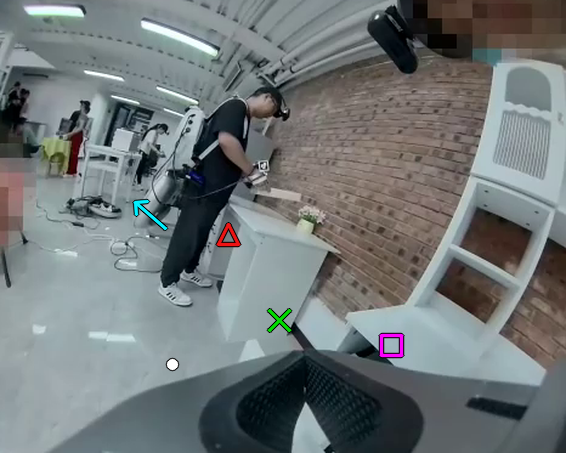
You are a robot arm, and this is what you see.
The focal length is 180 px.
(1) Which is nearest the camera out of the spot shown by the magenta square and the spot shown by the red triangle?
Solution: The spot shown by the magenta square.
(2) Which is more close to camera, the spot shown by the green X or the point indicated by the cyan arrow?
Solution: The spot shown by the green X.
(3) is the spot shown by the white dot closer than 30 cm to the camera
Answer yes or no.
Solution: No.
